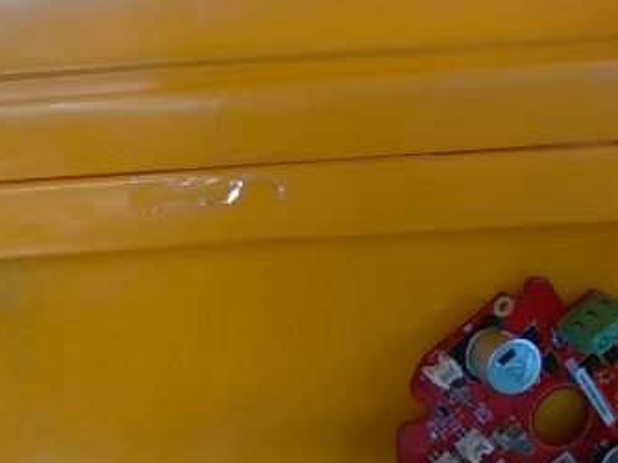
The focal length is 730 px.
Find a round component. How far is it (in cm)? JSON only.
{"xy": [506, 363], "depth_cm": 20.3}
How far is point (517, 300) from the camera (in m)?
0.213
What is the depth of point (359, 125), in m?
0.139
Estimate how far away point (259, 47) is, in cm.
19.4
